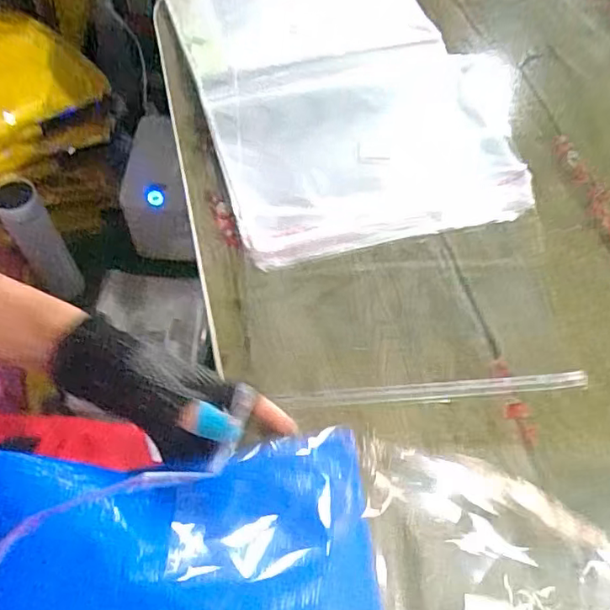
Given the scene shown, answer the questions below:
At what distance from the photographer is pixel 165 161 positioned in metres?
0.962

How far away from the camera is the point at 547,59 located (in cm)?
66.7

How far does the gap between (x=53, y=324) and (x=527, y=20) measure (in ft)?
2.076

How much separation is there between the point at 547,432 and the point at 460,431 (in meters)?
0.067

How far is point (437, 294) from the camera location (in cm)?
48.7

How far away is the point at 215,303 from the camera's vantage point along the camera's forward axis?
465mm

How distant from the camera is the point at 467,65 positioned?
611 millimetres

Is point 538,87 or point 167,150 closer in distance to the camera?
point 538,87

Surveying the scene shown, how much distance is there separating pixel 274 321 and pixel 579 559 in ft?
0.904

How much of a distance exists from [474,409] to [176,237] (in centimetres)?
68.1

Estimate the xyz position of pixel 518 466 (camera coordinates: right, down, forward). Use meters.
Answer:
(0.156, 0.119, 0.404)

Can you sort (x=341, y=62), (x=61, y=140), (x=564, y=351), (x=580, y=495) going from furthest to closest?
1. (x=61, y=140)
2. (x=341, y=62)
3. (x=564, y=351)
4. (x=580, y=495)

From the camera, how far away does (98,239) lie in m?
1.069

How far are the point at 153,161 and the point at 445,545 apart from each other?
79.4cm

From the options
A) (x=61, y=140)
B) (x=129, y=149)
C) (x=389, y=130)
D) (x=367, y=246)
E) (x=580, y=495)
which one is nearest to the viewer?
(x=580, y=495)

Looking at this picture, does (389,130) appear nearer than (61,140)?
Yes

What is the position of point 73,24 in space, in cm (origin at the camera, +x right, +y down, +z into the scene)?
(-40.8, -48.4, 107.1)

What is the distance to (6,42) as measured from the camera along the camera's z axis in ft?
2.668

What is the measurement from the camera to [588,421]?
0.426m

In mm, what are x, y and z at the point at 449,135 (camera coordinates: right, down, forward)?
(137, -157, 569)

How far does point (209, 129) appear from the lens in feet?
1.827

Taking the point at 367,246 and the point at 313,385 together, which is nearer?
the point at 313,385

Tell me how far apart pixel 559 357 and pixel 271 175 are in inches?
11.47
